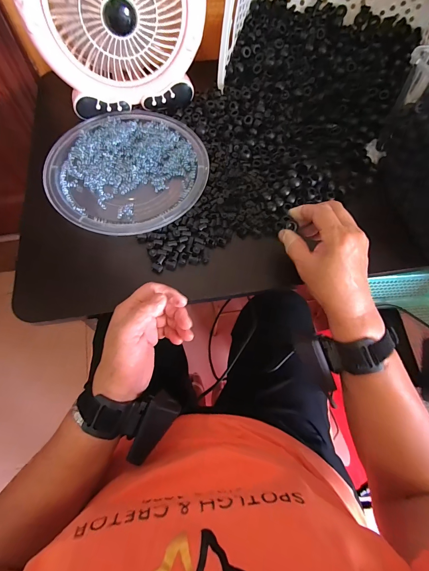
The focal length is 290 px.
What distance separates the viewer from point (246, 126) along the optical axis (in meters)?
0.459

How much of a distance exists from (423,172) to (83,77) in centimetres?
50.5

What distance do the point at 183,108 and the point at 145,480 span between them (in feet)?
1.736

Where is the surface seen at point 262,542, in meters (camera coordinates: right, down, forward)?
(0.031, 0.168, 0.203)

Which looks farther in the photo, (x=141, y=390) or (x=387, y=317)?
(x=387, y=317)

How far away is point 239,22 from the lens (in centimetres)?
46.5

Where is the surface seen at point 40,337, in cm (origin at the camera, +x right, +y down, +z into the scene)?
(-72.2, 20.9, 118.1)

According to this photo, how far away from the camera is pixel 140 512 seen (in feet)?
0.740

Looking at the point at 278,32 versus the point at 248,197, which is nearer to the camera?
the point at 248,197

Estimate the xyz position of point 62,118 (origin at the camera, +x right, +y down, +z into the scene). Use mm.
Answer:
(-323, -358, 582)

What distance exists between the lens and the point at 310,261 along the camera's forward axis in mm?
321

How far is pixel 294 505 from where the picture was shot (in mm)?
229

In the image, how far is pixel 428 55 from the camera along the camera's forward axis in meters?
0.416

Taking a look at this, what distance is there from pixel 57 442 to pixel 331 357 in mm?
302

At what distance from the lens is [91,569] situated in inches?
7.53

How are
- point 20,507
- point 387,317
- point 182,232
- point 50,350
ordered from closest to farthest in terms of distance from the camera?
point 20,507 → point 182,232 → point 387,317 → point 50,350

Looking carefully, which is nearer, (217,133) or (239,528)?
(239,528)

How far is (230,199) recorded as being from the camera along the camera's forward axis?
410 mm

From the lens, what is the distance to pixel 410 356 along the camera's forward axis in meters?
0.642

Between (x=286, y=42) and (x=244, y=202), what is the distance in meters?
0.299

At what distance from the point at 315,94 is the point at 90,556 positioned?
0.630 m

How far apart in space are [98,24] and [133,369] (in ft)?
1.507

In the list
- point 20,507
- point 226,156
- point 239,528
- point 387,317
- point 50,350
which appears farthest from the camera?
point 50,350
